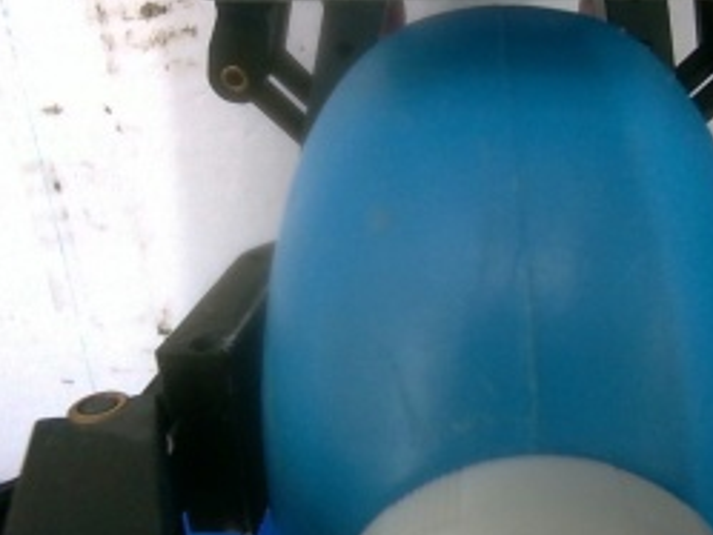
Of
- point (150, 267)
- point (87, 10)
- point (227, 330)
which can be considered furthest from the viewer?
point (150, 267)

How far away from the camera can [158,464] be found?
0.065 m

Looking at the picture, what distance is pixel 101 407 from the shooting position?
75 millimetres

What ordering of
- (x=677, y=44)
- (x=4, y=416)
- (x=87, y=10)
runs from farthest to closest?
(x=4, y=416), (x=87, y=10), (x=677, y=44)

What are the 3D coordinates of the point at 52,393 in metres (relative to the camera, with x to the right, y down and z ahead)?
(-0.143, 0.060, 0.317)

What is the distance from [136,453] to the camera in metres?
0.066

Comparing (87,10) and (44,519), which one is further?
(87,10)

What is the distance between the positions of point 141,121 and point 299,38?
0.245 feet

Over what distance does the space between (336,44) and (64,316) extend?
23.7 centimetres

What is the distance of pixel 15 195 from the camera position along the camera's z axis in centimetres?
28.7

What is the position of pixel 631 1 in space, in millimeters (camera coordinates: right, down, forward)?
(47, -46, 101)

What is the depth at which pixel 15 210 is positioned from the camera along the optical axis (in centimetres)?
28.9

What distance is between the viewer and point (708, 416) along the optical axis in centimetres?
5.7

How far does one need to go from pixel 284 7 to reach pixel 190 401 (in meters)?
0.080

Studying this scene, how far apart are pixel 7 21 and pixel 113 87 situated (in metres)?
0.047

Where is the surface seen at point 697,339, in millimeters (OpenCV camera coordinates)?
(34, 7, 58)

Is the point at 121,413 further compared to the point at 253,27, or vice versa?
the point at 253,27

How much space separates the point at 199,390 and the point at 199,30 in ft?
0.691

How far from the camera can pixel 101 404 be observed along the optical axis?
0.247ft

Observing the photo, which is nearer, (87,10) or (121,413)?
(121,413)

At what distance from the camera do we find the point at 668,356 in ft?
0.188

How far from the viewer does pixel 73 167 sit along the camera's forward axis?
0.914 feet

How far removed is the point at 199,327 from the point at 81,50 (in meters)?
0.224
